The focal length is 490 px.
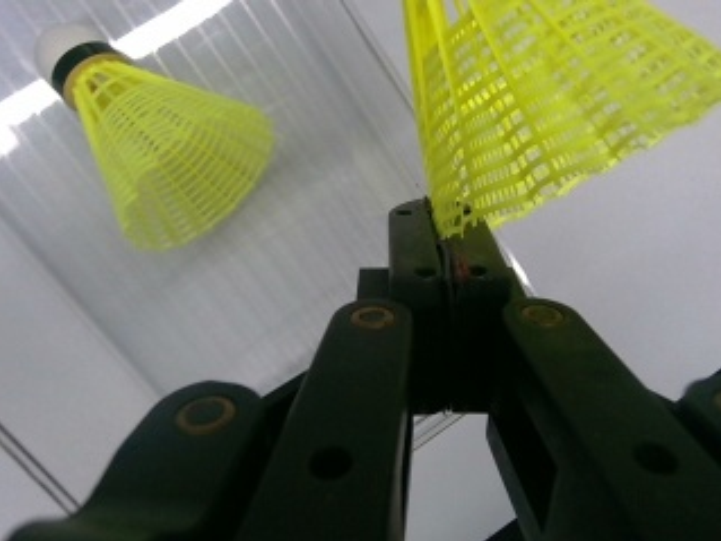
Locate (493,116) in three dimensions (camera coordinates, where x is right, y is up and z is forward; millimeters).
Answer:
(26, 30, 94)

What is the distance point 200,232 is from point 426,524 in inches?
7.17

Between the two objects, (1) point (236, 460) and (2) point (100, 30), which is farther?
(2) point (100, 30)

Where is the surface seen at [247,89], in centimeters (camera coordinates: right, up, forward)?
(-4.7, 7.6, 21.0)

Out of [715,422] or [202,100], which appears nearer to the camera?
[715,422]

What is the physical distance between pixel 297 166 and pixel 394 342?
156 mm

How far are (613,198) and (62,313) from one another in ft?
0.84

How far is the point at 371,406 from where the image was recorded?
0.203 ft

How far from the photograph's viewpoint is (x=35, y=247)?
0.21 metres

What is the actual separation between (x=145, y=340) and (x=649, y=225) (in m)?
0.24

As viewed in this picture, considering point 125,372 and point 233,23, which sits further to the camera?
point 125,372

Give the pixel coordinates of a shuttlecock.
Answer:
(559, 93)

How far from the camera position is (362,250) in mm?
225

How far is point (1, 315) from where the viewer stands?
21.9cm

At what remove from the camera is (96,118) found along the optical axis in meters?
0.18

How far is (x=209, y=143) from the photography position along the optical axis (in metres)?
0.20

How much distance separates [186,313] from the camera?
0.735 feet

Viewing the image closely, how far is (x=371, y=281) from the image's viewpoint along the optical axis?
0.10m
